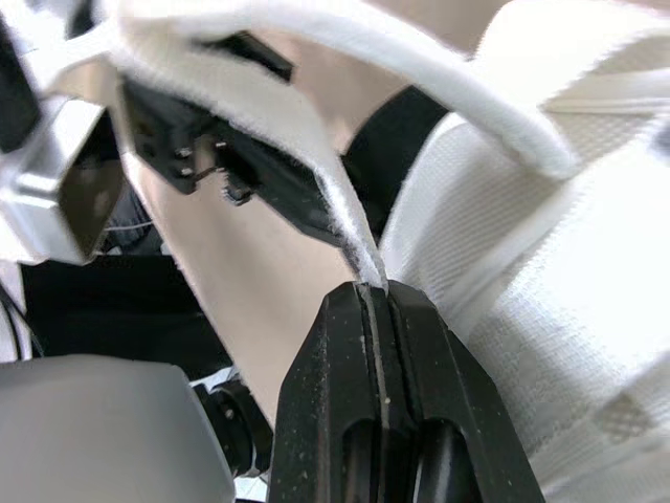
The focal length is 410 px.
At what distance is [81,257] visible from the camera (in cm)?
12.3

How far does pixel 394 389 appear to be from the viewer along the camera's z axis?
61mm

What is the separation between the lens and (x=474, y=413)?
5.8 cm

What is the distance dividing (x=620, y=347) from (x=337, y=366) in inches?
1.81

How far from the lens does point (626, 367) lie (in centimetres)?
6.4

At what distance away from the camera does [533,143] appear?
0.07 meters

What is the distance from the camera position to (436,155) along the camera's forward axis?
98 mm

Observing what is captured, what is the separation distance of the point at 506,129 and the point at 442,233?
0.101 ft

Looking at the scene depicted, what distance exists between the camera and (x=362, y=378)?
6.1cm

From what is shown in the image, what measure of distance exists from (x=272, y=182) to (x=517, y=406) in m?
0.10

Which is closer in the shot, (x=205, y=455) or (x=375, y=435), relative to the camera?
(x=375, y=435)

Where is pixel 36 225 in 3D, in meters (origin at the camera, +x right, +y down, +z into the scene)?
(-0.082, -0.007, 0.111)

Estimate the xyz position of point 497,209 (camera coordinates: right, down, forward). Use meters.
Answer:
(0.034, -0.009, 0.083)

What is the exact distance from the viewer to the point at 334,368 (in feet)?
0.20

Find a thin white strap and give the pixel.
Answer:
(313, 157)

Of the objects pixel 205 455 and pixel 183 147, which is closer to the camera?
pixel 183 147

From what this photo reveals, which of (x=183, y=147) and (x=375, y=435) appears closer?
(x=375, y=435)

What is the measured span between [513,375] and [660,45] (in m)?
0.06
